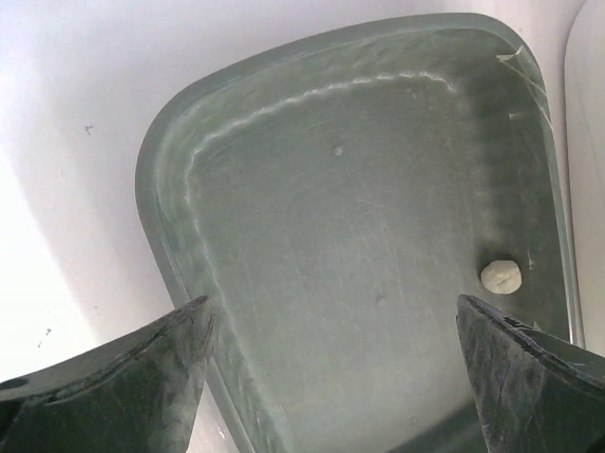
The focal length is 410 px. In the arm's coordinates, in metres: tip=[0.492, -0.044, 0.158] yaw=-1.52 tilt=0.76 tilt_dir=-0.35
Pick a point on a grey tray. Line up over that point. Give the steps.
Grey tray: pixel (348, 211)
Spot straight below the gripper: (265, 246)
Error right in the picture ≈ 0.060 m
Error up in the picture ≈ 0.021 m
Picture right, in the arm's axes = (cos(yaw), sin(yaw)) = (cos(-1.52), sin(-1.52)) = (0.051, -0.999)
Picture up, in the arm's axes = (-sin(yaw), cos(yaw)) = (0.999, 0.051)
Move = error right * picture right + error up * picture up = 0.060 * (0.051, -0.999) + 0.021 * (0.999, 0.051) = (0.024, -0.059) m
Target = tip + move = (0.492, -0.044) + (0.024, -0.059) = (0.516, -0.103) m
Distance to move = sqrt(0.024^2 + (-0.059)^2) = 0.064 m
Lined up already (within 0.02 m)? 0.064 >= 0.02, so no
